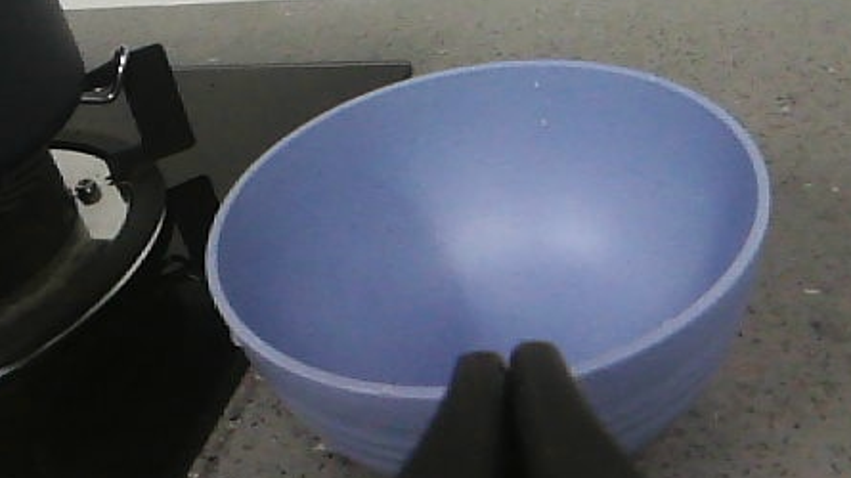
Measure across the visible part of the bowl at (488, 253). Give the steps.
True span ≈ 13.1 cm
Edges: (211, 290), (763, 237)
Apparent span = sqrt((763 - 211)^2 + (290 - 237)^2) = 555 px
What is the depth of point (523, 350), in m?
0.11
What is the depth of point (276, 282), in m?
0.27
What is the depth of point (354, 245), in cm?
29.5
